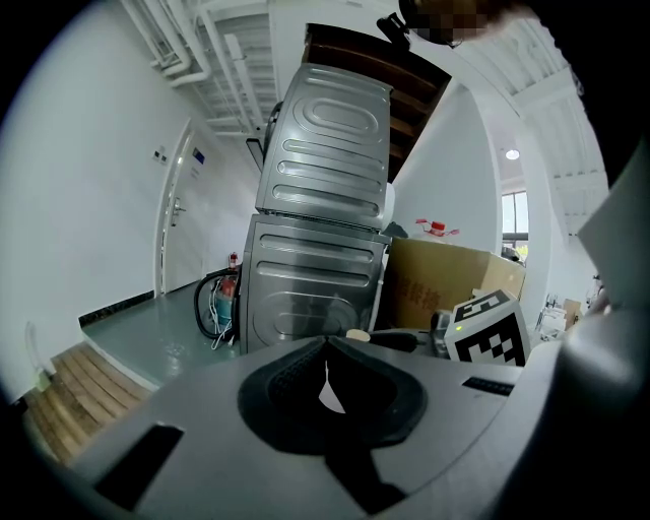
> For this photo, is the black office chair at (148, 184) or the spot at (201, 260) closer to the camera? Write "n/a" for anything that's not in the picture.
n/a
> is there a cardboard box here
Reply YES or NO.
YES
> From where the camera stands, is the spot at (204, 288) or the spot at (445, 316) closer?
spot at (445, 316)
> Quick sanity check: the spot at (219, 284) more than 200 centimeters out from the camera? Reply YES or NO.
NO
> Do you have the ribbed machine in sight? Reply YES or NO.
YES
